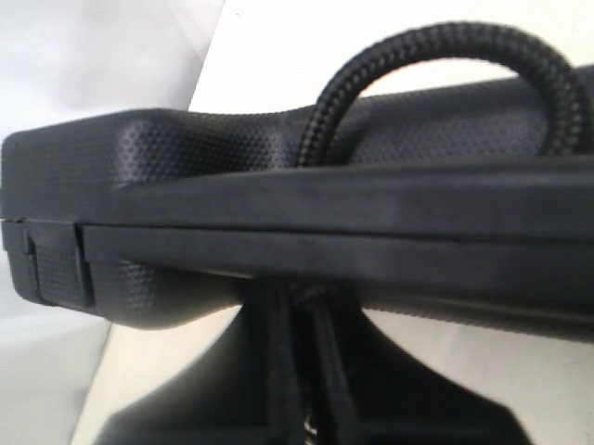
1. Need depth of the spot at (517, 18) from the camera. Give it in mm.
271 millimeters
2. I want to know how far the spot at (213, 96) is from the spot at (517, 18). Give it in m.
0.260 meters
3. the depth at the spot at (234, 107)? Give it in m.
0.409 meters
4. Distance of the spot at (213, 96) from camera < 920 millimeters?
yes
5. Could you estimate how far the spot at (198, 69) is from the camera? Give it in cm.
44.9 centimeters
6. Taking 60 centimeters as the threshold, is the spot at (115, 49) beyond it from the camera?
no
